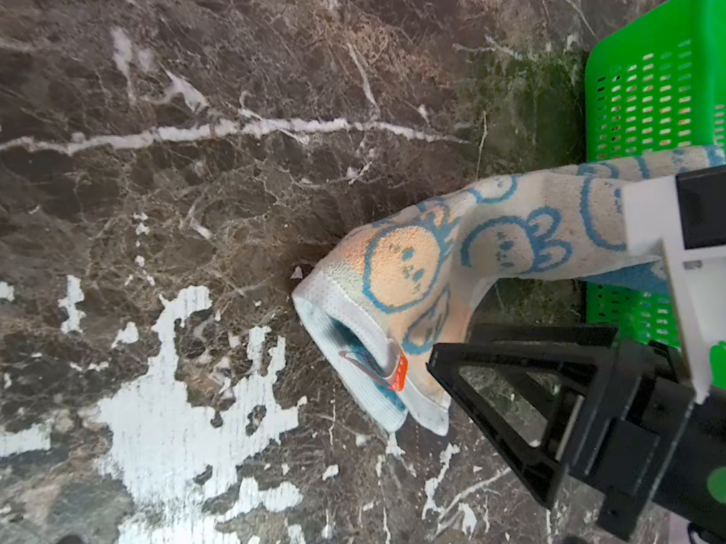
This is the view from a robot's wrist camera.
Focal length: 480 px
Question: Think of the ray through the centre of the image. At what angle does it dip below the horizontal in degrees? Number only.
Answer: 48

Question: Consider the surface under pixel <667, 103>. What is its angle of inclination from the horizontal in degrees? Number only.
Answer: 76

